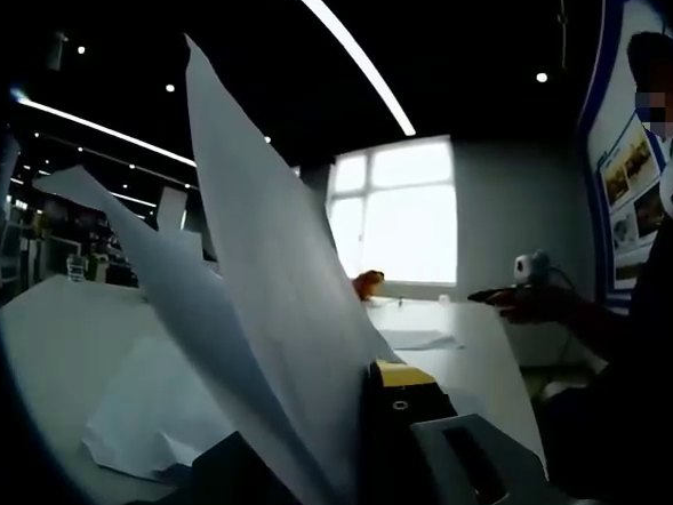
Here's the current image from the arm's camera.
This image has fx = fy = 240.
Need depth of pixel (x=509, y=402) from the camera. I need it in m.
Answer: 0.17
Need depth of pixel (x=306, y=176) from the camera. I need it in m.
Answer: 3.56
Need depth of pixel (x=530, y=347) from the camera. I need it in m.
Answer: 1.76
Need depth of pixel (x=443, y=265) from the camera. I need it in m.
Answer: 2.33
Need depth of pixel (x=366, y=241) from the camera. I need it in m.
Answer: 2.86
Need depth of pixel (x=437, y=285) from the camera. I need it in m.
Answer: 2.33
